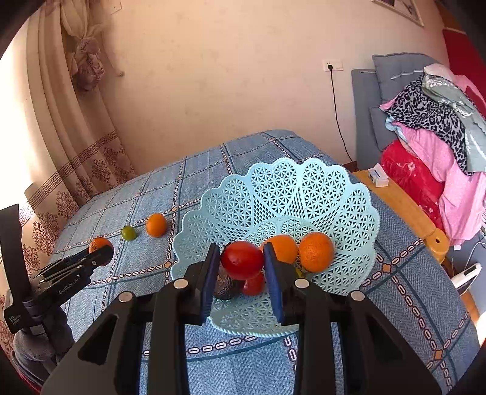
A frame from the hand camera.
Q1. Raising the minimum range of a depth filter until one of the green fruit at [129, 233] or the red fruit at [242, 258] is dropped, which goes first?
A. the green fruit B. the red fruit
A1. B

Q2. Would shifting the green fruit at [129, 233] a little to the left in the picture bring it closer to the red fruit at [242, 258] there?
A. no B. yes
A2. A

Q3. To move the view from the red fruit at [242, 258] over to the orange at [316, 249], should the frame pan right or left?
A. left B. right
A3. B

